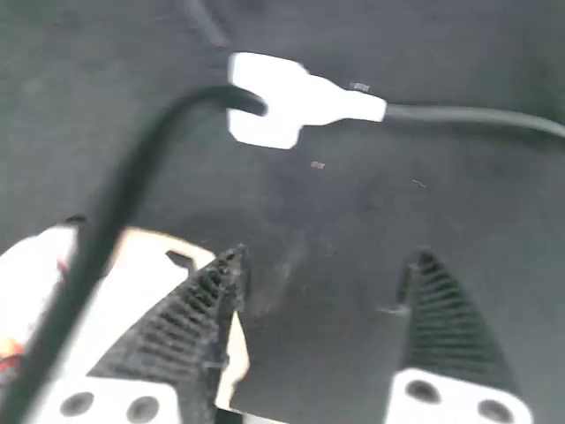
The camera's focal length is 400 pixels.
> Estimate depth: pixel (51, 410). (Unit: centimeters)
It's about 7.1 centimeters away.
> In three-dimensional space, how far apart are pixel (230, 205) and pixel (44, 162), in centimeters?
About 8.1 centimeters.
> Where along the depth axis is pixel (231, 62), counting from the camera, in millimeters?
I'd estimate 166 millimeters.
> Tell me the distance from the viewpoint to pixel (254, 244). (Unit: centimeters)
It's about 19.7 centimeters away.
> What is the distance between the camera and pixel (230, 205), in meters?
Somewhere near 0.189 meters.
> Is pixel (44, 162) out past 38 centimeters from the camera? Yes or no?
no
